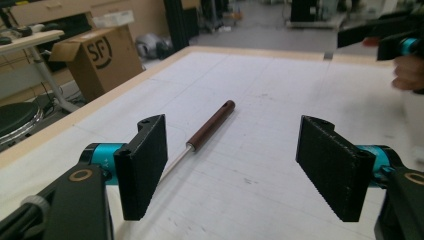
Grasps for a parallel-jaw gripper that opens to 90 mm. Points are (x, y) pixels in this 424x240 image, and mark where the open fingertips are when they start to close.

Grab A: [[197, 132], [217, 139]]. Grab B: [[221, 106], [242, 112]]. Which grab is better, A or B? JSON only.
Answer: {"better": "A", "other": "off_balance"}

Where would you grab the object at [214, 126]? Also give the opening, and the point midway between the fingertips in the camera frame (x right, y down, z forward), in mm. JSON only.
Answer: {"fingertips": [[198, 122], [227, 137]], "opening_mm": 63, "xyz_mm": [0, 15, 334]}

